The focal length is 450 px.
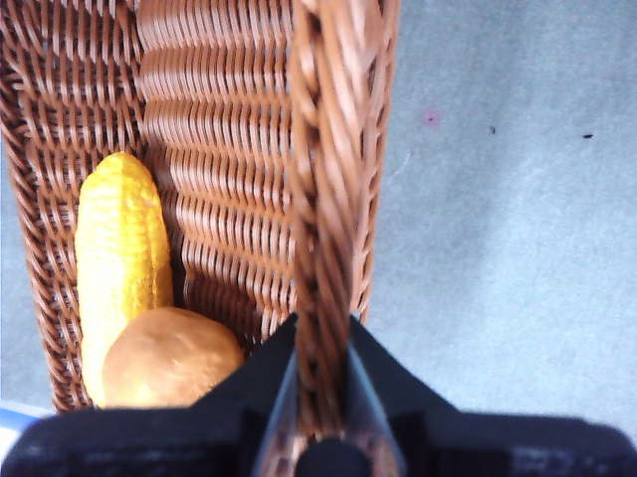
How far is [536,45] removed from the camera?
26.8 centimetres

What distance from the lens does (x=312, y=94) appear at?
10.1 centimetres

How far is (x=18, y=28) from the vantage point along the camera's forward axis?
0.700 feet

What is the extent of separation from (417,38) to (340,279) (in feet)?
0.730

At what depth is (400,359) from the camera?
30.9 centimetres

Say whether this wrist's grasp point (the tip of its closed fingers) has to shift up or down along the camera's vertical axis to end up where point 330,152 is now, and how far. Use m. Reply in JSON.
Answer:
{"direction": "up", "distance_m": 0.045}

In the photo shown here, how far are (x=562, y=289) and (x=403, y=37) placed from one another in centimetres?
18.8

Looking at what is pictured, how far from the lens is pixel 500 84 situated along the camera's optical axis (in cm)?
27.4

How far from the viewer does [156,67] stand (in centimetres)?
22.4

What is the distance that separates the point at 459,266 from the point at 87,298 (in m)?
0.215

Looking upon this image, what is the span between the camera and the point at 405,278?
0.985ft

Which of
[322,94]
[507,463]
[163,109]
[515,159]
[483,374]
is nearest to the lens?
[507,463]

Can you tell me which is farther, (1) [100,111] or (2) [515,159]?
(2) [515,159]

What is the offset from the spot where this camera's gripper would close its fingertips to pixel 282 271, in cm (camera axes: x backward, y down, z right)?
(-5.5, -1.1, -1.9)

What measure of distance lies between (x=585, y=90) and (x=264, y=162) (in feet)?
0.670

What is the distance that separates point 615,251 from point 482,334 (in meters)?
0.095

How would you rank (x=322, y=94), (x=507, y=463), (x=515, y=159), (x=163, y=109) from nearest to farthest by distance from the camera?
(x=507, y=463)
(x=322, y=94)
(x=163, y=109)
(x=515, y=159)

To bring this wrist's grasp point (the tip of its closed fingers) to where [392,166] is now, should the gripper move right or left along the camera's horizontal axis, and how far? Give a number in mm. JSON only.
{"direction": "right", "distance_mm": 43}

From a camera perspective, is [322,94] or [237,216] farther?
[237,216]

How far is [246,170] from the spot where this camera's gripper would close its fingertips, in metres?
0.089

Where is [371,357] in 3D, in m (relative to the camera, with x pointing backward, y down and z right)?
(-0.101, 0.027, 0.010)

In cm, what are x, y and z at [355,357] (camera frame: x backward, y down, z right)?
(-10.2, 2.7, 0.7)

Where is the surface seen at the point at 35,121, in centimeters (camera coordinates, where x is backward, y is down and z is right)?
(-22.2, -5.7, -14.3)

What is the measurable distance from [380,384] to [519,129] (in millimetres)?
235

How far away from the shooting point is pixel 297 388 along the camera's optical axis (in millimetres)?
87

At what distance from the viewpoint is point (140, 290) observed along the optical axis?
8.33 inches

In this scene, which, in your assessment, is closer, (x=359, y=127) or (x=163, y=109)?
(x=359, y=127)
